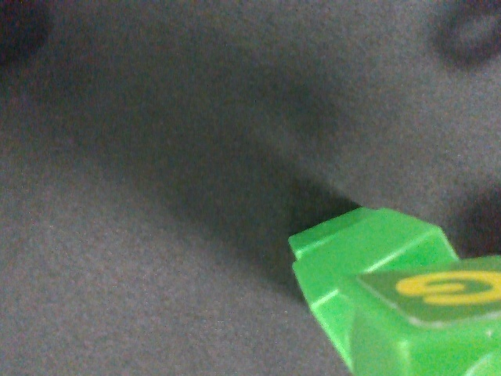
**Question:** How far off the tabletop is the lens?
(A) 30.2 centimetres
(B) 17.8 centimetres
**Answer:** B

